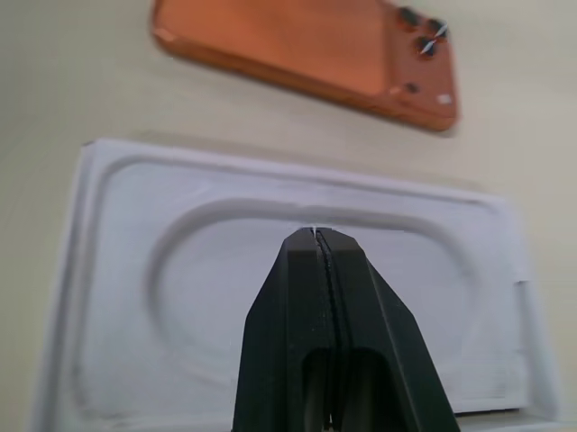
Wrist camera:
the point at (247, 106) camera distance:
160 mm
which farther the point at (421, 254) vs the point at (85, 292):
the point at (421, 254)
camera-nearest of the point at (338, 412) and the point at (356, 205):
the point at (338, 412)
lens-to-point at (233, 68) distance:
160 mm
